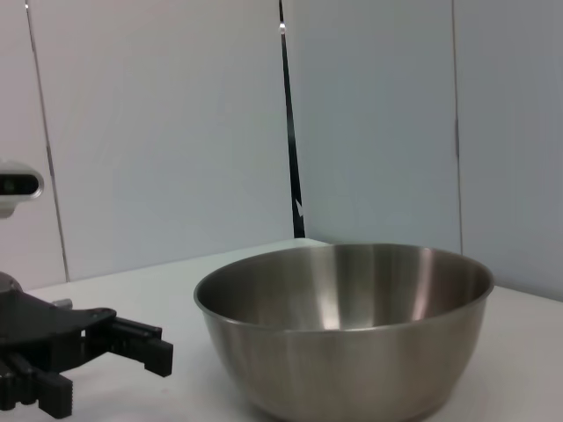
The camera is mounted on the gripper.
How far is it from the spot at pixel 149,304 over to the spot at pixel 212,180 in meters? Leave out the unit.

0.303

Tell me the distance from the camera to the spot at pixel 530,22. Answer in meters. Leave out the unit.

0.546

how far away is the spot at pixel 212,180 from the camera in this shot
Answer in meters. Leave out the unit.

0.929

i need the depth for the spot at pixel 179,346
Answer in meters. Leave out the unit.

0.537

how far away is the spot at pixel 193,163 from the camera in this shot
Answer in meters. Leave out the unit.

0.908

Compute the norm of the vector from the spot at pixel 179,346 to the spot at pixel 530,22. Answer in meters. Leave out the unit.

0.485

